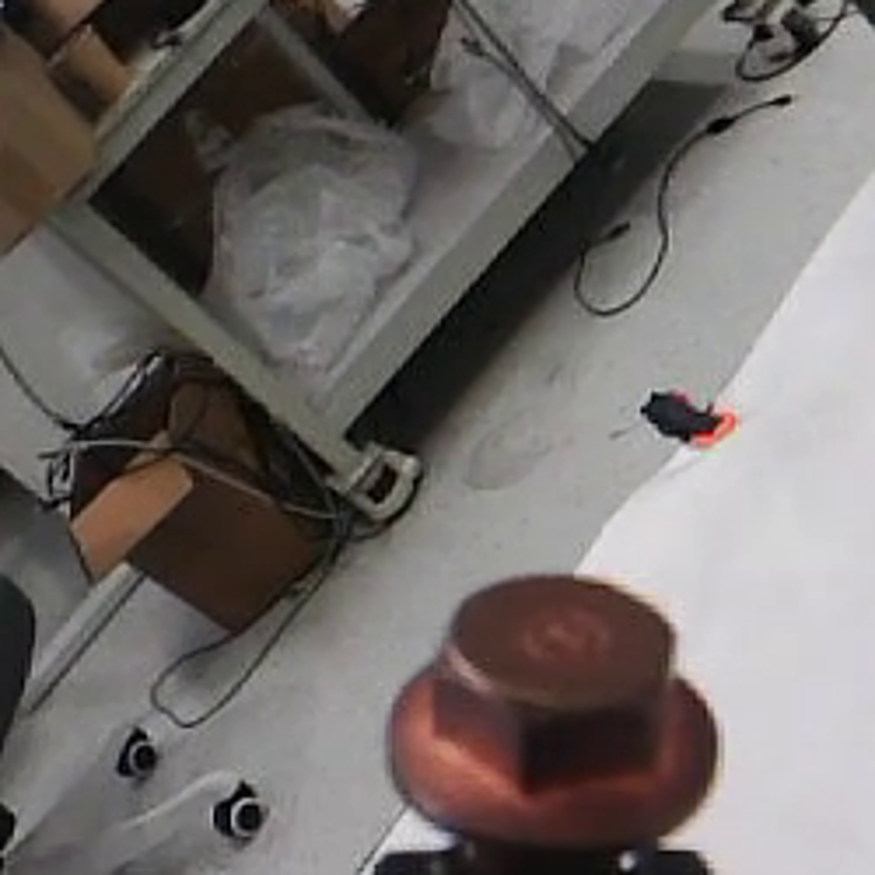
Q: For the copper hex-head bolt at pixel (554, 733), is its width over 44 millimetres?
A: no
Q: What's the z-distance of the copper hex-head bolt at pixel (554, 733) from the camera?
A: 93 millimetres
